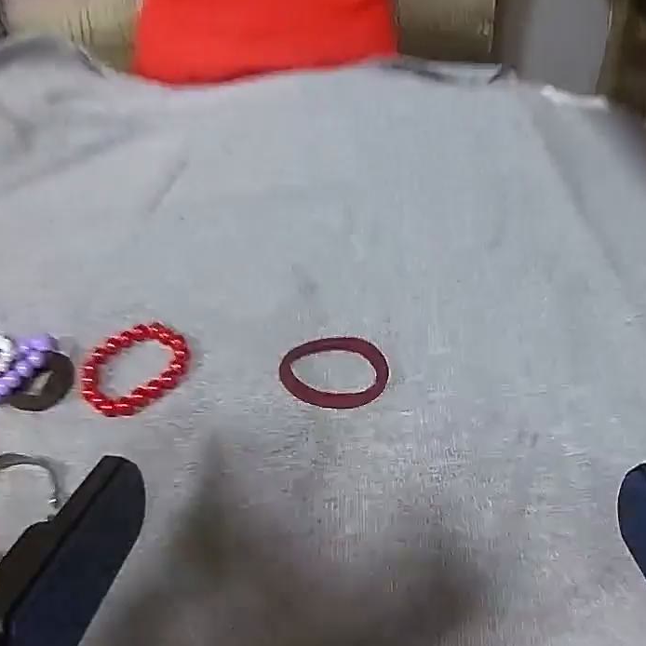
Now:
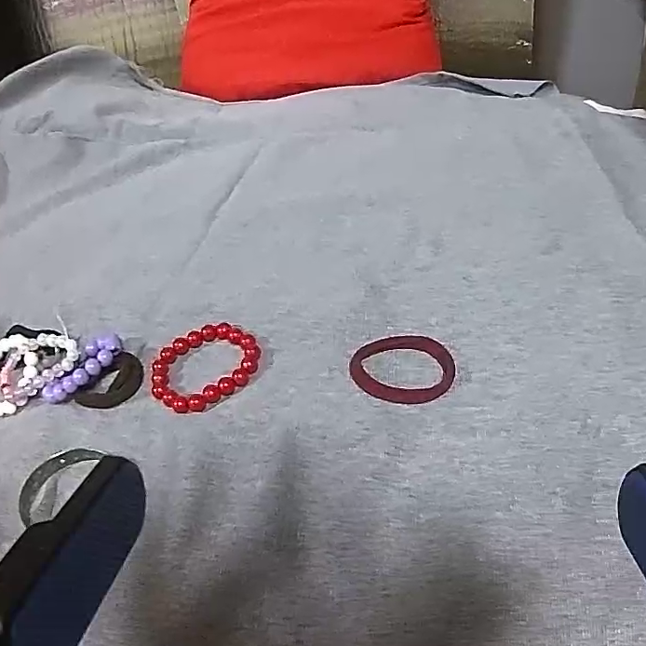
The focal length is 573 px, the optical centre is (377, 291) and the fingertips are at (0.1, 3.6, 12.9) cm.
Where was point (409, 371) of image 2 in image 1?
[340, 374]
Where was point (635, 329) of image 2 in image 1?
[578, 331]
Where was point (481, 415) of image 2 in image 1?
[413, 421]
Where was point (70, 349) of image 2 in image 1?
[5, 349]
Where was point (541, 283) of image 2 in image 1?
[481, 281]
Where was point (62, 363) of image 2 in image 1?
out of view
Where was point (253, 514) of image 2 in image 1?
[176, 524]
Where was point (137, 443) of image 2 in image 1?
[65, 448]
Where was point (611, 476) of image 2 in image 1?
[547, 488]
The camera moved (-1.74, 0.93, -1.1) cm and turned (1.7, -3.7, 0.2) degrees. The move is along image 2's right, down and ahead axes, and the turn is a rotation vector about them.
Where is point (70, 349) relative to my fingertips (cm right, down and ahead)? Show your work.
Match in image 1: (5, 349)
Lens distortion: too large to triangulate
Depth ≈ 31.7 cm
Right of the camera ≈ -19.1 cm
Down from the camera ≈ 3.6 cm
Offset = (right, down, depth) − fingertips = (-19.1, 3.6, 31.7) − (0.1, 3.6, 12.9) = (-19.2, 0.0, 18.8) cm
Is that point where the fingertips would close? no
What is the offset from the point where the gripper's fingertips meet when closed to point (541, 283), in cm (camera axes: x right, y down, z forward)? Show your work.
Match in image 1: (481, 281)
Lens distortion: too large to triangulate
Depth ≈ 35.3 cm
Right of the camera ≈ 10.4 cm
Down from the camera ≈ -0.5 cm
Offset = (right, down, depth) − fingertips = (10.4, -0.5, 35.3) − (0.1, 3.6, 12.9) = (10.3, -4.1, 22.4) cm
Is that point where the fingertips would close? no
